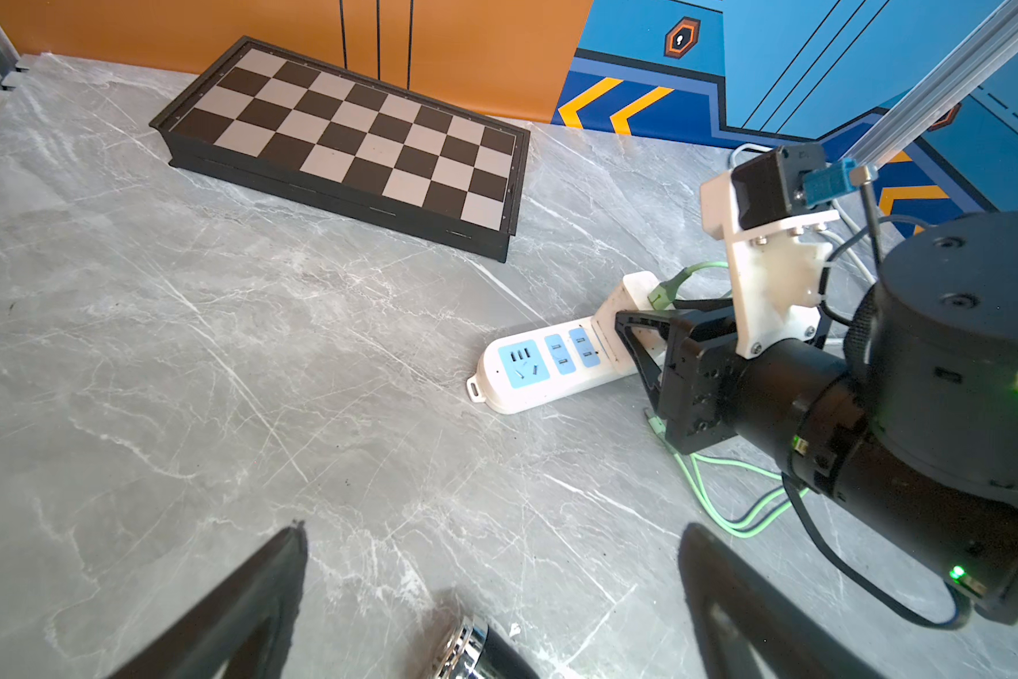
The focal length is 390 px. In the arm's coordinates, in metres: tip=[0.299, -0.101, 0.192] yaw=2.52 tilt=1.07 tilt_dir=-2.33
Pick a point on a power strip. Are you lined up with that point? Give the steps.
Power strip: at (538, 365)
Going straight down, the gripper lands at: (423, 580)
Offset right in the image ≈ 0.073 m
Offset up in the image ≈ 0.132 m
Image right, in the arm's axes = (cos(yaw), sin(yaw)) = (cos(2.52), sin(2.52)) = (-0.813, 0.582)
Image up, in the arm's axes = (-sin(yaw), cos(yaw)) = (-0.582, -0.813)
Move = offset right × image right + offset up × image up = 0.073 × (-0.813, 0.582) + 0.132 × (-0.582, -0.813) = (-0.136, -0.065) m
Target = tip + move = (0.299, -0.101) + (-0.136, -0.065) = (0.163, -0.166) m
Length of the move = √((-0.136)² + (-0.065)²) = 0.151 m
Lined up (within 0.02 m)? 0.151 ≥ 0.02, so no
